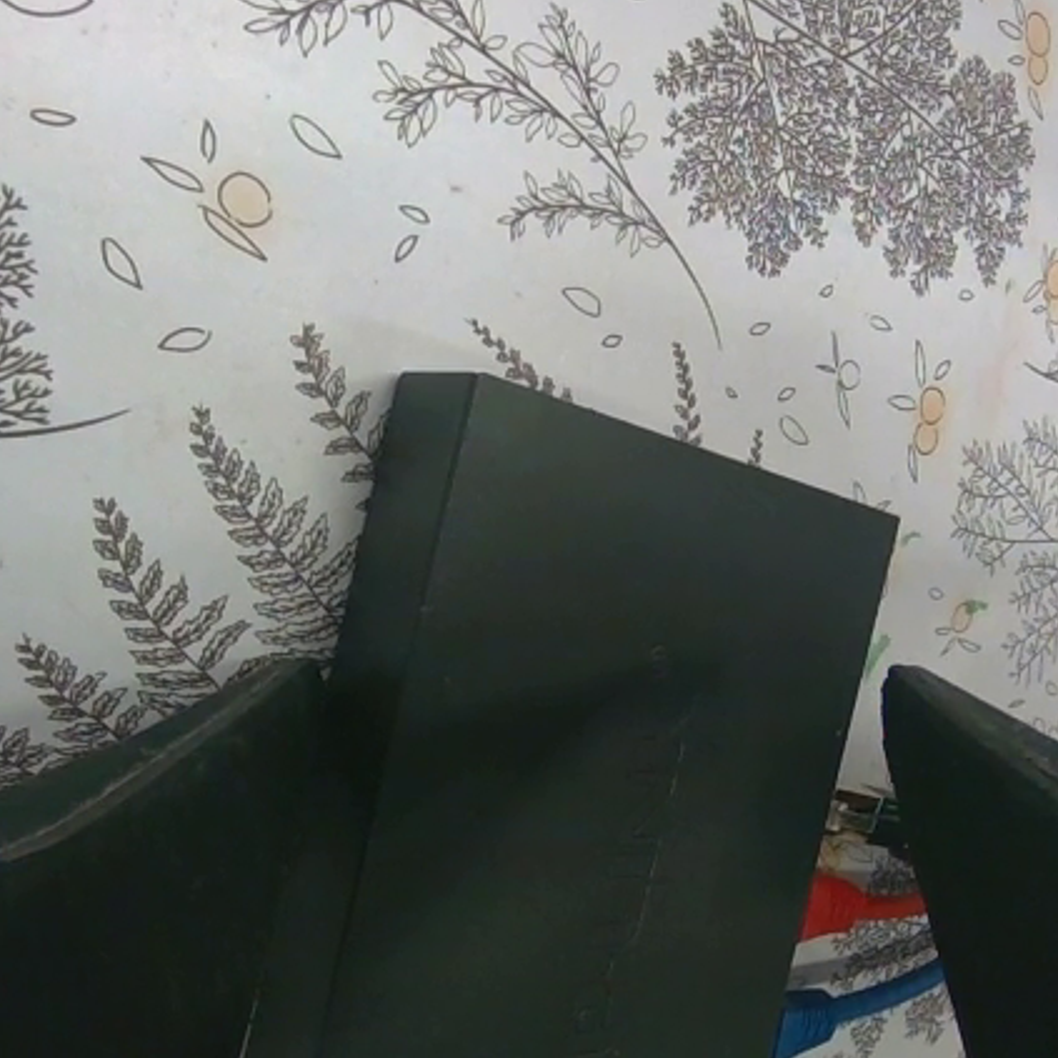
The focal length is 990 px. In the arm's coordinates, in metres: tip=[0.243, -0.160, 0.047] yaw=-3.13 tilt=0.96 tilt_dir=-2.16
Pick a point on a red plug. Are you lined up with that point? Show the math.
Red plug: at (836, 906)
Going straight down, the gripper lands at: (583, 680)
Offset right in the image ≈ 0.078 m
Offset up in the image ≈ -0.066 m
Image right, in the arm's axes = (cos(yaw), sin(yaw)) = (cos(-3.13), sin(-3.13)) = (-1.000, -0.012)
Image up, in the arm's axes = (-sin(yaw), cos(yaw)) = (0.012, -1.000)
Move = offset right * image right + offset up * image up = 0.078 * (-1.000, -0.012) + (-0.066) * (0.012, -1.000) = (-0.079, 0.065) m
New position = tip + move = (0.243, -0.160) + (-0.079, 0.065) = (0.164, -0.095) m
Distance to move = sqrt((-0.079)^2 + 0.065^2) = 0.102 m
Lined up (within 0.02 m)? 0.102 >= 0.02, so no
